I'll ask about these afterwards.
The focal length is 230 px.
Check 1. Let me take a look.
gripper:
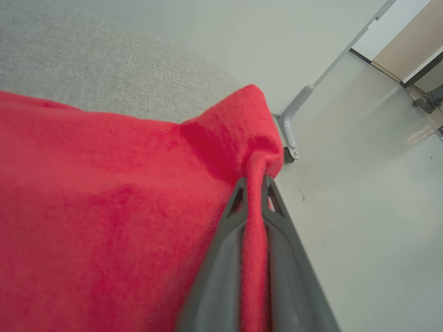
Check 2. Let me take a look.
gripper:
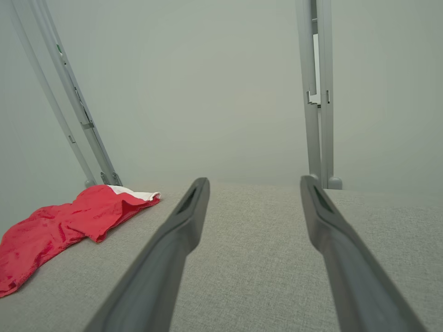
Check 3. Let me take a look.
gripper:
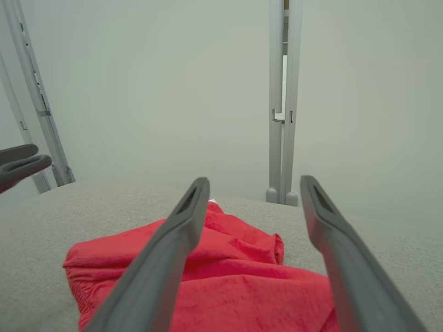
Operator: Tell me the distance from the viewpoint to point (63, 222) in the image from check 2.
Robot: 47 centimetres from the camera.
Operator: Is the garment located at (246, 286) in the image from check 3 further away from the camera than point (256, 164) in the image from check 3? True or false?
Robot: false
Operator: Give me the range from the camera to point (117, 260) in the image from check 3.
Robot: Looks like 27 centimetres.
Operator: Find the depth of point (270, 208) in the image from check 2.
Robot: 38 centimetres, roughly.
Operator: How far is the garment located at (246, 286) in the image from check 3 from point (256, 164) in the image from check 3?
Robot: It's about 57 centimetres.
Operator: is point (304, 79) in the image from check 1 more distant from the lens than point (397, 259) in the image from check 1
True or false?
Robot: false
